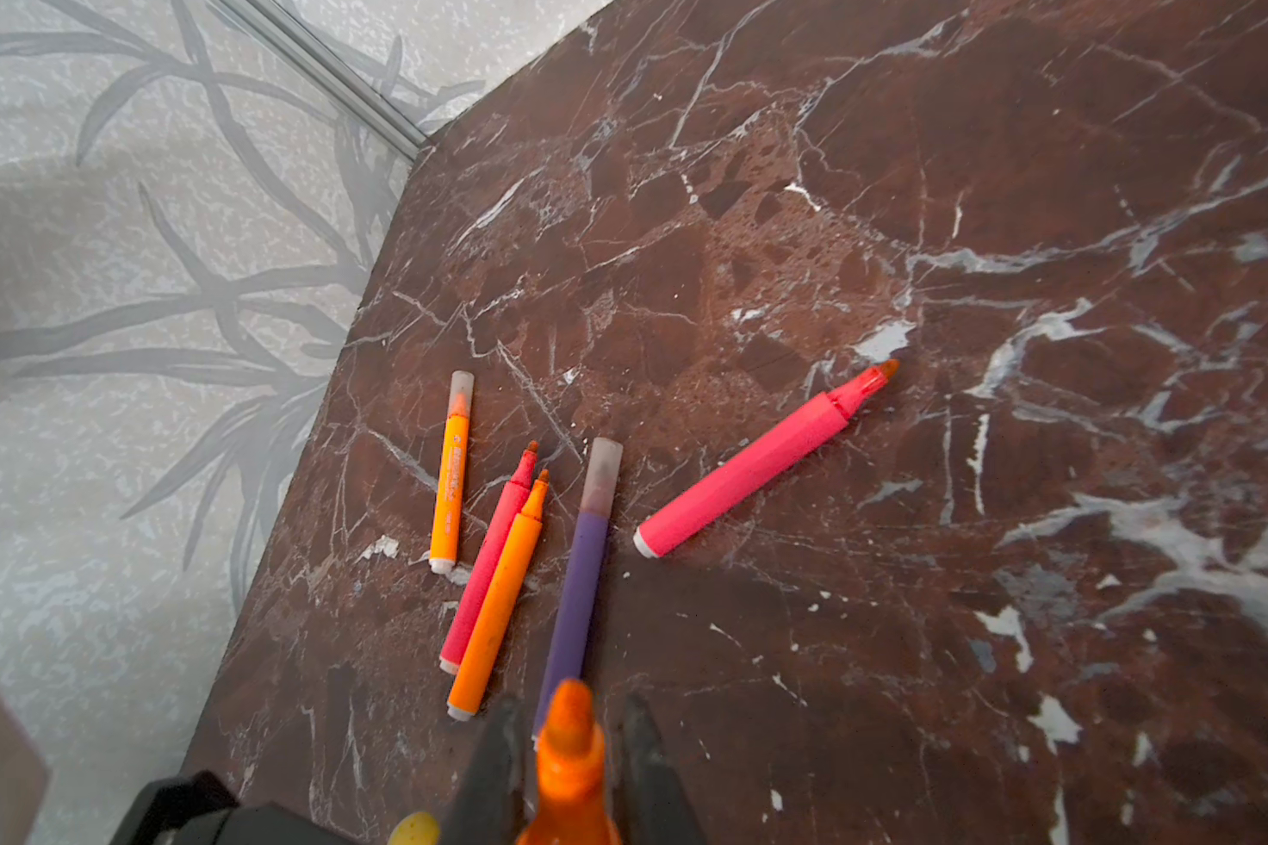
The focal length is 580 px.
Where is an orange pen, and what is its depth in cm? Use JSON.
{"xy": [465, 698], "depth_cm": 28.9}
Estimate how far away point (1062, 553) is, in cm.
16.7
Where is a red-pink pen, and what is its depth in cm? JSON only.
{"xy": [821, 419], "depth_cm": 21.9}
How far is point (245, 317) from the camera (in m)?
0.631
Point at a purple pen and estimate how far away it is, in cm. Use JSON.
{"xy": [568, 641], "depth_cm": 26.0}
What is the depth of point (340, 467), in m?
0.518
